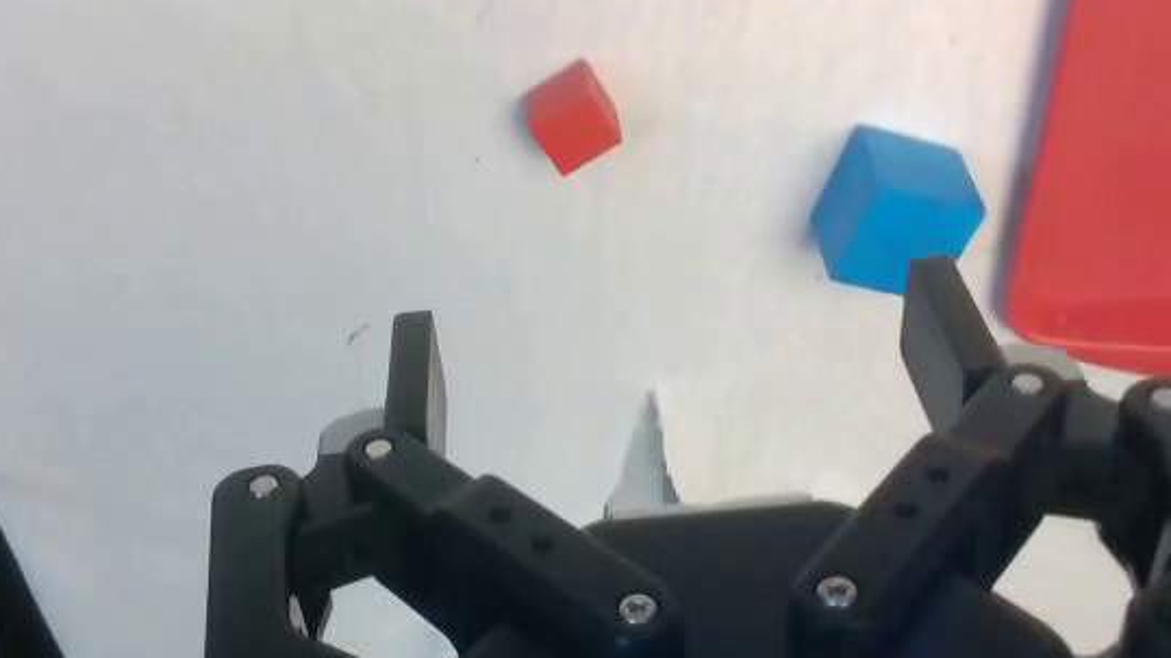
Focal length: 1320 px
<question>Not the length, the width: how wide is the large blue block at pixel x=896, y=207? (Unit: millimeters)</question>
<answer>73 mm</answer>
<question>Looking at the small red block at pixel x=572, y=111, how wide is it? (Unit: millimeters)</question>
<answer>36 mm</answer>
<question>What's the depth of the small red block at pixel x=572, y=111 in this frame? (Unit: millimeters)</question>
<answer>541 mm</answer>
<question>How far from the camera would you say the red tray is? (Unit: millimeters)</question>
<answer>585 mm</answer>
